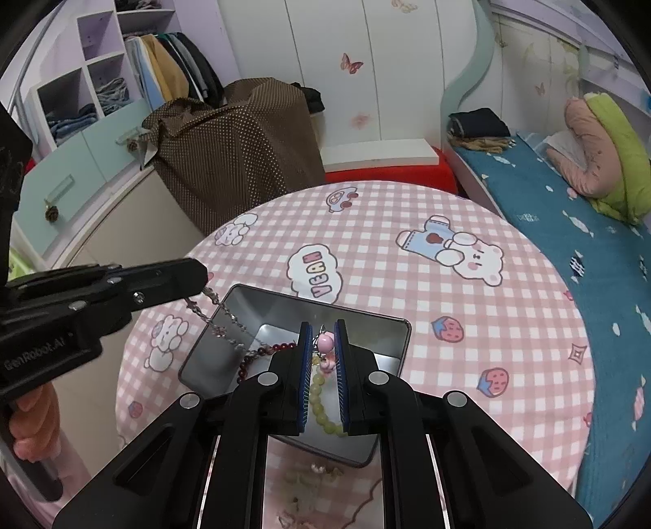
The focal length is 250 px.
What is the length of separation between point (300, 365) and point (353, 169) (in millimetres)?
1240

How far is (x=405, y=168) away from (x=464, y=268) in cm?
104.9

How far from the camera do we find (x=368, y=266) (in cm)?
27.8

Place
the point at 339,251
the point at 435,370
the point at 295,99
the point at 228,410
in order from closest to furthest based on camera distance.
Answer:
the point at 228,410
the point at 435,370
the point at 339,251
the point at 295,99

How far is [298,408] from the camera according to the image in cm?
7.0

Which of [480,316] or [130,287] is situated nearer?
[130,287]

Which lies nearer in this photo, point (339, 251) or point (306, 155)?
point (339, 251)

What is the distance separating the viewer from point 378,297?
24.8 cm

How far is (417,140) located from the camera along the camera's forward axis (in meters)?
1.275

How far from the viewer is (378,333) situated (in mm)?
175

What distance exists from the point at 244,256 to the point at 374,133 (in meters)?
1.345

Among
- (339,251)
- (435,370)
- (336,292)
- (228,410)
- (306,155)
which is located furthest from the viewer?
(306,155)

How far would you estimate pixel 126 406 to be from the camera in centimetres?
20.1

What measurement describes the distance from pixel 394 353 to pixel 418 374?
3.0 centimetres

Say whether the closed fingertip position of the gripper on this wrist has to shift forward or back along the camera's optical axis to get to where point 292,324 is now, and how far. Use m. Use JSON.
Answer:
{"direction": "forward", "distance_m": 0.091}

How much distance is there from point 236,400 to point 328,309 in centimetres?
11.2

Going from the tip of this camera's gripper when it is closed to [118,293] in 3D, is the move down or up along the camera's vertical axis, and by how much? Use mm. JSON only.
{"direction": "up", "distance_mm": 27}

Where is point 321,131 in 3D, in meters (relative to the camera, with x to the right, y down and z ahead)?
(0.004, -0.836, 1.353)

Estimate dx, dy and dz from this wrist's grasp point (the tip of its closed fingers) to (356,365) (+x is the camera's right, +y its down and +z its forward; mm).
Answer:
(12, -2, -42)

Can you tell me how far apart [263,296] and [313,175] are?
3.244 feet

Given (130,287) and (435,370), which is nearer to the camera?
(130,287)

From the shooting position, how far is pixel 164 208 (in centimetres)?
83.6

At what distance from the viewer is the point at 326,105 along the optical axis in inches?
48.37

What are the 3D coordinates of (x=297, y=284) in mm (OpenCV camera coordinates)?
(-26, 15, 282)

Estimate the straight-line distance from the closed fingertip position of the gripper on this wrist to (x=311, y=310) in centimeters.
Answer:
5.5

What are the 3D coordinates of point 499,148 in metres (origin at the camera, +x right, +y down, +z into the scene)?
(0.937, -0.641, 0.962)

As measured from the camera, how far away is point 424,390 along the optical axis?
176 millimetres
